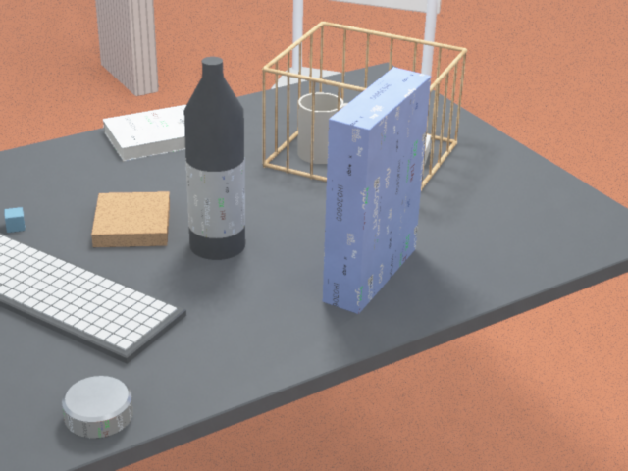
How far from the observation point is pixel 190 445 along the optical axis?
7.962 feet

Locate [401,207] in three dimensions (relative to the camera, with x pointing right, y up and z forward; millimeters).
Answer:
(129, 41, 1570)

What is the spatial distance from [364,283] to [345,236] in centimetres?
8.2

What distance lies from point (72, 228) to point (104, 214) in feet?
0.194

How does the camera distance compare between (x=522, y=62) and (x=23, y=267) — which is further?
(x=522, y=62)

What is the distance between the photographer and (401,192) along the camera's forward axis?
155.2 centimetres

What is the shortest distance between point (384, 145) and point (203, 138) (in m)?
0.272

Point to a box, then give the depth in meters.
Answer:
(131, 220), 1.689 meters

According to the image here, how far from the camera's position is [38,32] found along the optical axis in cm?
449.7

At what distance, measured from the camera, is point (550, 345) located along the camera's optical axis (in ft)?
9.092

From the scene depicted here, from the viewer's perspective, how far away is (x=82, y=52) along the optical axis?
4331 millimetres

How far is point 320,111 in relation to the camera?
73.28 inches

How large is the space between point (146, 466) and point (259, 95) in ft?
2.838

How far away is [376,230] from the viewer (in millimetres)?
1501

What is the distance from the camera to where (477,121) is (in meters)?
2.077

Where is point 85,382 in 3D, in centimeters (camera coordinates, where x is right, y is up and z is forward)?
(-28.7, -18.4, 134.0)

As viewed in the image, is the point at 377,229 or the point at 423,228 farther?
the point at 423,228

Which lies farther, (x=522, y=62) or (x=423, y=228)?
(x=522, y=62)
